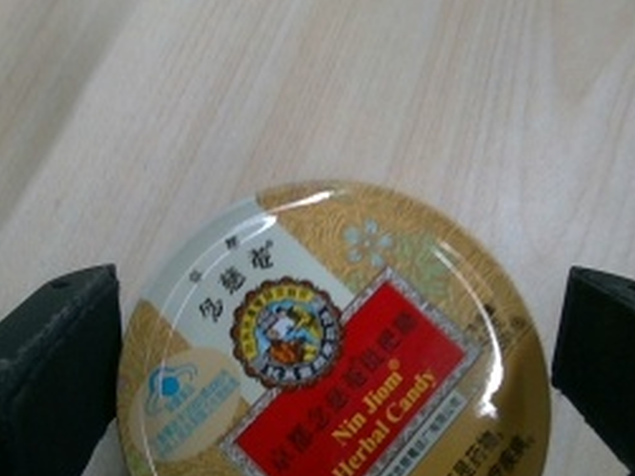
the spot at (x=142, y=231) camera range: 116 mm.
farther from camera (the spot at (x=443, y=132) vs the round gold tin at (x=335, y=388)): The spot at (x=443, y=132).
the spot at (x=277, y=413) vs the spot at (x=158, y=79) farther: The spot at (x=158, y=79).
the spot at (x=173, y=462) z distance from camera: 81 mm.
